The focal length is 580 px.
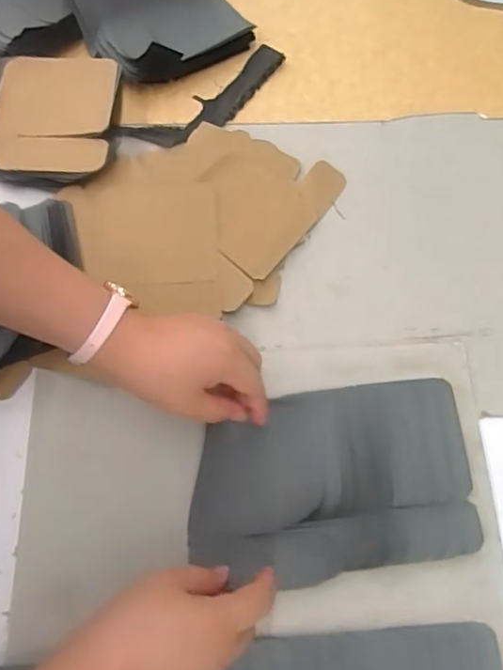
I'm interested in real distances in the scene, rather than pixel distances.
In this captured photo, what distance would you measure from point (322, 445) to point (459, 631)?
0.161 metres

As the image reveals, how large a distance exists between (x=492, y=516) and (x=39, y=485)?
350mm

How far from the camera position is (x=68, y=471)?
479 mm

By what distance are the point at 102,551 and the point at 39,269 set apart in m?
0.221

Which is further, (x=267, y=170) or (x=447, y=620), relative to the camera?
(x=267, y=170)

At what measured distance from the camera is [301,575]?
0.462 m

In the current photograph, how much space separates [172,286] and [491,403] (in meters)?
0.289

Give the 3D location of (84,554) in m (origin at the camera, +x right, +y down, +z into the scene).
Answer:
(-0.123, 0.155, 0.468)

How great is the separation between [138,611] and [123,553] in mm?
97

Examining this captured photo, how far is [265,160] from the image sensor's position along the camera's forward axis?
53.7 cm

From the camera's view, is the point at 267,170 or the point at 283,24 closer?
the point at 267,170

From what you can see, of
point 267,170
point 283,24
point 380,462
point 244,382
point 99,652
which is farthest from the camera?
point 283,24

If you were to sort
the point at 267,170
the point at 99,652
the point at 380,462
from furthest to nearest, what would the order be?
the point at 267,170 > the point at 380,462 > the point at 99,652

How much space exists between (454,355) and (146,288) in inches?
10.76

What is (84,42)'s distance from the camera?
0.564m

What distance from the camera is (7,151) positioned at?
0.516 metres

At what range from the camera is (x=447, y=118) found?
1.867ft

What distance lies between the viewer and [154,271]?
50.5cm

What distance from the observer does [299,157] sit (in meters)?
0.553

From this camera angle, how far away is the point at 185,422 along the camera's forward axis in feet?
1.596

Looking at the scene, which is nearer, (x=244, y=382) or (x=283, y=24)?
(x=244, y=382)

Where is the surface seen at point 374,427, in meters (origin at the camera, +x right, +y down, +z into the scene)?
(0.101, 0.070, 0.490)

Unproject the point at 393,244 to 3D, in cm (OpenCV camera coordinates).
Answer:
(13.6, -9.0, 54.2)
